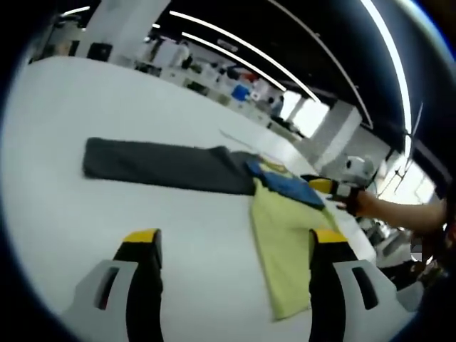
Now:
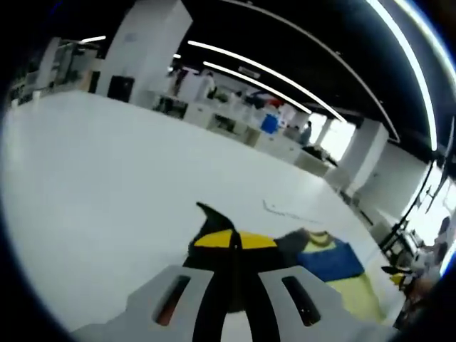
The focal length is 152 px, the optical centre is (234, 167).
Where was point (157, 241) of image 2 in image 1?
[125, 128]
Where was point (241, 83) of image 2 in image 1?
[217, 56]
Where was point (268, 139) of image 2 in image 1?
[237, 106]
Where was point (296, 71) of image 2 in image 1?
[275, 48]
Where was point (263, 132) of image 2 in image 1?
[233, 99]
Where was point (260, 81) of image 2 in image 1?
[237, 55]
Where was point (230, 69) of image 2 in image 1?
[208, 41]
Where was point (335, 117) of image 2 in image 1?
[309, 97]
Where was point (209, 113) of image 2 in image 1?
[181, 78]
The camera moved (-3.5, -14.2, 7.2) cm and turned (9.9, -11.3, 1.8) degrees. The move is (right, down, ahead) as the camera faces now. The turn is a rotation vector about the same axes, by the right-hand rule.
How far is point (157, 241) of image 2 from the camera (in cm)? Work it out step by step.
In image 1: (125, 128)
Lens distortion: too large to triangulate
Depth by eye ≈ 19.6 cm
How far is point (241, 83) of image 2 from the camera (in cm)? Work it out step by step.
In image 1: (217, 56)
Lens distortion: too large to triangulate
Depth by eye ≈ 566.5 cm
